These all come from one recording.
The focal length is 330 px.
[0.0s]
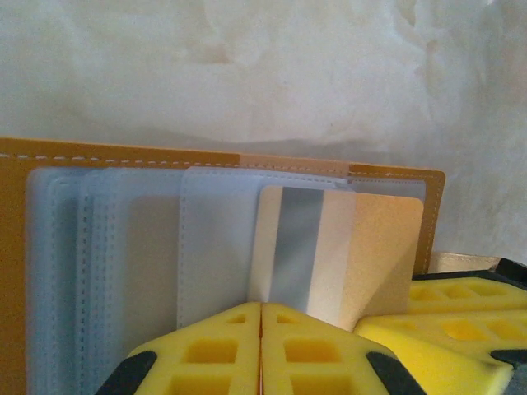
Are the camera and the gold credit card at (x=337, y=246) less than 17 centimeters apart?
yes
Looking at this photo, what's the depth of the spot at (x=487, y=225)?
It's roughly 20.0 centimeters from the lens.
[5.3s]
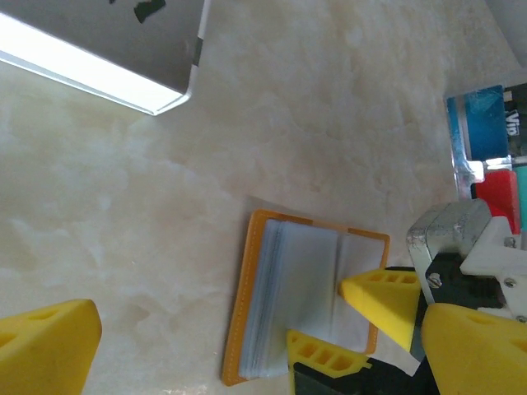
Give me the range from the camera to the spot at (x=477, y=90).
I'd say 36.9 centimeters.
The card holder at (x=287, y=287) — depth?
Maybe 20.5 centimeters.
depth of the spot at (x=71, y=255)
Estimated at 13.8 centimeters.
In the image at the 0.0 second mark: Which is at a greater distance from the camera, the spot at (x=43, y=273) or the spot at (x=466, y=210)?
Farther: the spot at (x=466, y=210)
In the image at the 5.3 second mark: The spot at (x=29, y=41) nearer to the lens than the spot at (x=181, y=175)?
yes
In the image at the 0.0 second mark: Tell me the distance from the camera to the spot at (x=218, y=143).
Somewhere near 8.9 centimeters.
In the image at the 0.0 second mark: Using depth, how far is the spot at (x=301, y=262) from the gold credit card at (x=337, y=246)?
It comes to 1.2 centimeters.
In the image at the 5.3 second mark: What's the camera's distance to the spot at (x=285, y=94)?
Its depth is about 21.8 centimeters.
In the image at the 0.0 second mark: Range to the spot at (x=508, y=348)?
8.4 centimeters from the camera.
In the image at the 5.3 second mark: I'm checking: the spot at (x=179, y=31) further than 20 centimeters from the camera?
no
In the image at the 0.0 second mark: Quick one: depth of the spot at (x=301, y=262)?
Looks like 9.3 centimeters.
